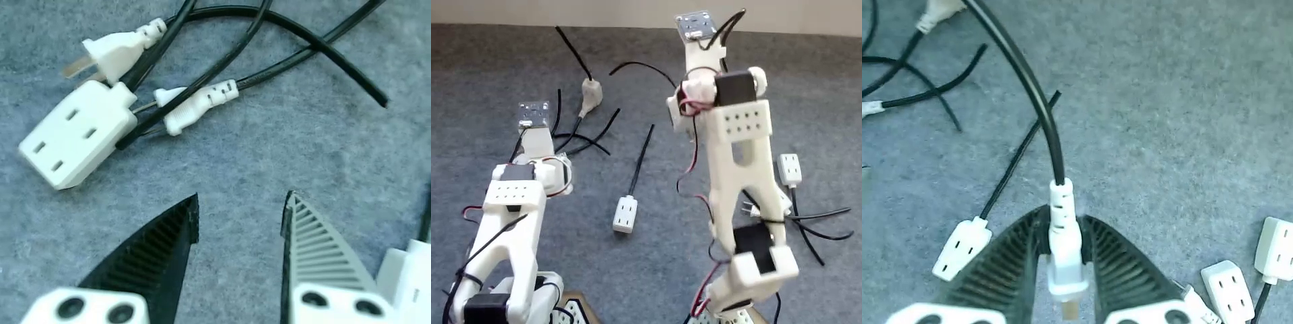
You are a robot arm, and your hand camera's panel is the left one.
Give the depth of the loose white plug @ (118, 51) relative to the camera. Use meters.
0.151
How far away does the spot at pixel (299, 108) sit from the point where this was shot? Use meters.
0.166
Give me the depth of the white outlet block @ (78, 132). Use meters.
0.149
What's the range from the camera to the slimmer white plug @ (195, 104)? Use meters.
0.155
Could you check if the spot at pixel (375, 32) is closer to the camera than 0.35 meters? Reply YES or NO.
YES
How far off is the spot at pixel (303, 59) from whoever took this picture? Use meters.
0.164
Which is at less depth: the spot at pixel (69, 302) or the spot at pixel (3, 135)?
spot at pixel (69, 302)
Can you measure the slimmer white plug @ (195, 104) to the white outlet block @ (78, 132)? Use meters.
0.059
